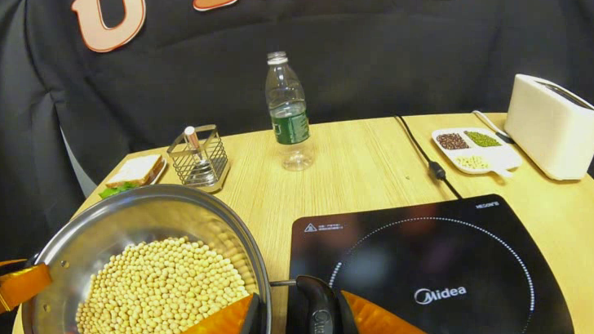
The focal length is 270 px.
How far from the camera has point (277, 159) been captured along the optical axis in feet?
1.725

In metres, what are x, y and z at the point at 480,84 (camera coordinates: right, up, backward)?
(0.542, 0.286, -0.597)

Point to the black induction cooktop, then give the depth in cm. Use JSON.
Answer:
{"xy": [447, 273], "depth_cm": 19.3}

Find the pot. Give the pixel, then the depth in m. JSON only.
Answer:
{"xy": [136, 208], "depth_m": 0.238}

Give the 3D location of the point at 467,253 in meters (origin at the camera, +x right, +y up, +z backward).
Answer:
(0.170, -0.094, -0.205)

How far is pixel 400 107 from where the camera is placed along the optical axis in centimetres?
67.0

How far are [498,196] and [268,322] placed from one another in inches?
12.31

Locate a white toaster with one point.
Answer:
(553, 124)

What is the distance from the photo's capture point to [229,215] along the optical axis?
18.7 cm

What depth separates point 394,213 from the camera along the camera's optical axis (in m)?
0.275

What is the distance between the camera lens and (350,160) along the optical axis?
0.478 meters

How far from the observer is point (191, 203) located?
218 millimetres

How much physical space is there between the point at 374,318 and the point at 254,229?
0.923 ft

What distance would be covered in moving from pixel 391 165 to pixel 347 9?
44.2cm

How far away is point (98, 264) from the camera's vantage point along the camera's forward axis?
0.214m

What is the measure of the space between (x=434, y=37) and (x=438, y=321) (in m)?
0.697

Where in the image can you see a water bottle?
[288,110]

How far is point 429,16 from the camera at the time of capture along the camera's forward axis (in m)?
0.504

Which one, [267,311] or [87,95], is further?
[87,95]

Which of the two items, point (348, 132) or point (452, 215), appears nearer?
point (452, 215)

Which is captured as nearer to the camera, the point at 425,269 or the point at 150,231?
the point at 425,269
